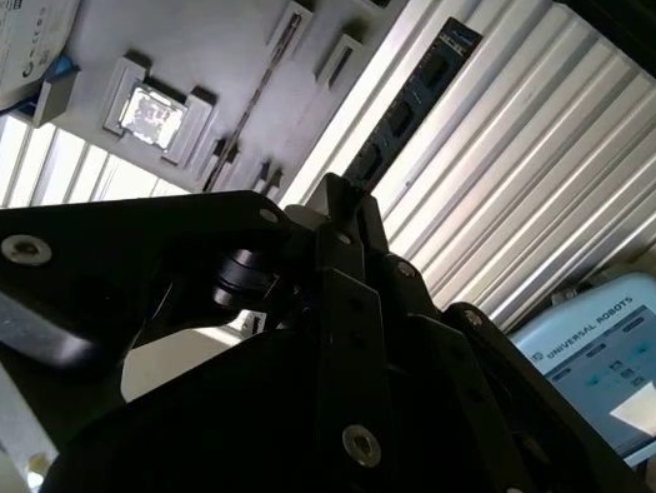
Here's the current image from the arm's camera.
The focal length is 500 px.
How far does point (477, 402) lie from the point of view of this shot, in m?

0.082

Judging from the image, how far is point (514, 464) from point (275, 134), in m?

0.300

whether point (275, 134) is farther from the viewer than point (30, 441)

yep

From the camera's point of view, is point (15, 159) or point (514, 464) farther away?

point (15, 159)

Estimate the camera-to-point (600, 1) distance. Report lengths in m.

0.177

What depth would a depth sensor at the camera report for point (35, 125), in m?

0.300

